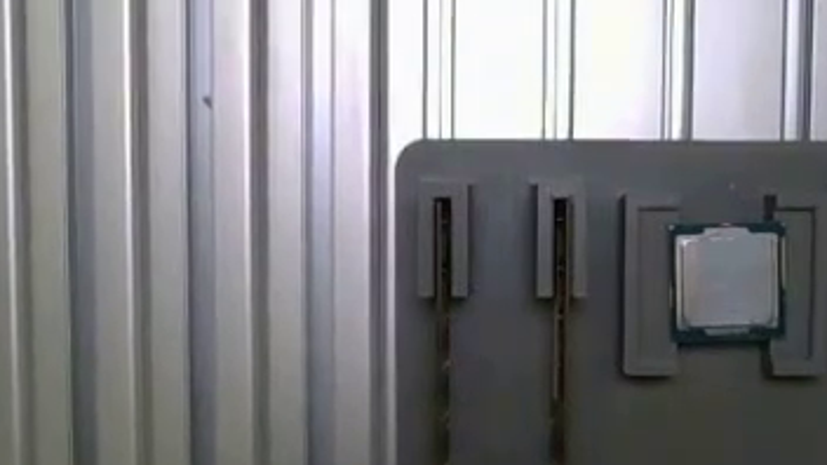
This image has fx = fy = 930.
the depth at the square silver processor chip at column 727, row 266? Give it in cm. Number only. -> 28.9
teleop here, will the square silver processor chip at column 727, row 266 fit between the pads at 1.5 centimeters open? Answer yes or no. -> No
